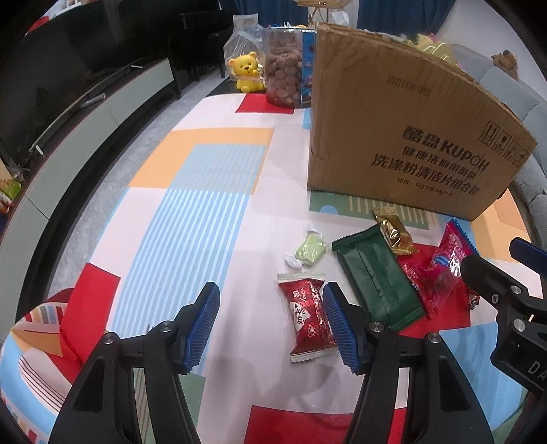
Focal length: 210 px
Between the point at (399,198) and the point at (229,336), which is at greater depth? Reply in plain English.
=> The point at (399,198) sits farther back.
Straight-line distance, the point at (387,151) to the point at (399,198)? Reply in plain English.
=> I get 65 millimeters.
distance camera the point at (324,169)
Reply in plain English.
=> About 176 millimeters from the camera.
